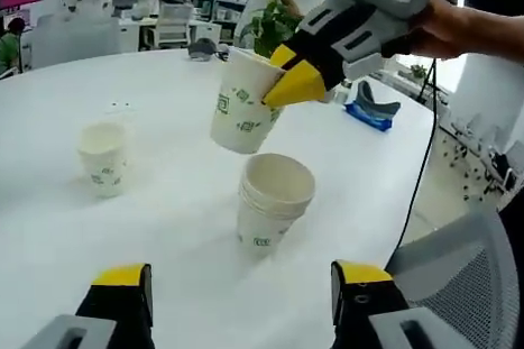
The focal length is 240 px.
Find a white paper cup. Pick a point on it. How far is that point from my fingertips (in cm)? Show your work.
Where the fingertips would meet: pixel (235, 246), depth ≈ 12.4 cm
White paper cup: pixel (277, 183), depth ≈ 25.7 cm
Forward = object depth - fingertip depth = 25.7 - 12.4 = 13.3 cm
Right of the fingertips ≈ 4.3 cm
Down from the fingertips ≈ -1.9 cm
Total distance = √(forward² + right² + down²) = √(13.3² + 4.3² + (-1.9)²) = 14.1 cm
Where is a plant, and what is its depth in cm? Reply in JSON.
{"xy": [270, 28], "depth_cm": 70.5}
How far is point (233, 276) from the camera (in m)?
0.240
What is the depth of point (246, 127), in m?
0.202
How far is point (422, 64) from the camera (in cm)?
341.3
